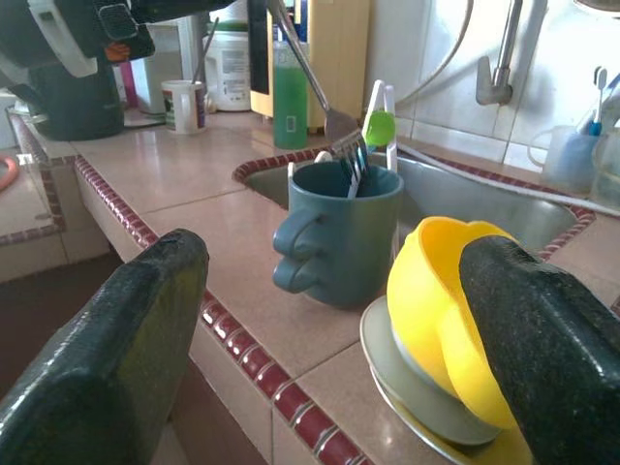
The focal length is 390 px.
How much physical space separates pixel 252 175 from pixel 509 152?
0.43 metres

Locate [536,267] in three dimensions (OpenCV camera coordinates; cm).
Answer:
(4.3, 0.8, 7.3)

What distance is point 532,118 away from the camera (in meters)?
0.61

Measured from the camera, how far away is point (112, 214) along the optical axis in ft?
1.49

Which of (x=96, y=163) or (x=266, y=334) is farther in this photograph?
(x=96, y=163)

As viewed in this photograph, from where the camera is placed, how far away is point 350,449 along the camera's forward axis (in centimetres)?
19.6

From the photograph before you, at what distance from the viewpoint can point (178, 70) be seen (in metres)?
0.93

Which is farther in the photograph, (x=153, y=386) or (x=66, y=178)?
(x=66, y=178)

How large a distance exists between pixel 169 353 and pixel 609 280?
39.9 cm

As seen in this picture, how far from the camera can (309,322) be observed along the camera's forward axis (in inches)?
11.04

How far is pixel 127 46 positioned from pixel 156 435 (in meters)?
0.25

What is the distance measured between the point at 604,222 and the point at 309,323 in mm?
397

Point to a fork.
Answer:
(319, 92)

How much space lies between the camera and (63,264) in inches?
25.80

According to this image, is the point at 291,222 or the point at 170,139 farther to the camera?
the point at 170,139

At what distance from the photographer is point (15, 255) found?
607mm

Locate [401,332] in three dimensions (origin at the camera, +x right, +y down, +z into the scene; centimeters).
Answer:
(4.4, 5.1, 18.7)

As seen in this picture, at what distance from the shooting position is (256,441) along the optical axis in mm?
259
